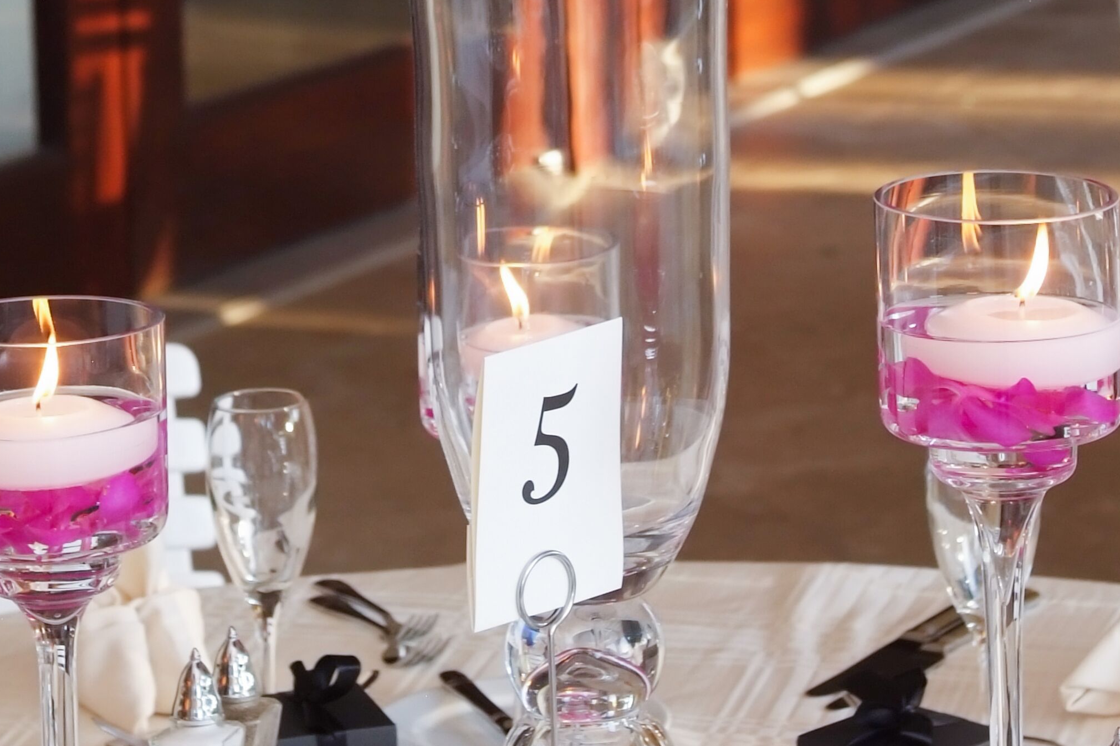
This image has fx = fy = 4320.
- The champagne flute @ (264,498) — depth?
- 2.10 m
- Give an estimate of the distance between the point at (692,631) and the table number card @ (546,471).
- 0.57 m
- distance from camera to the table number card @ (546,471)?
- 1.69 m
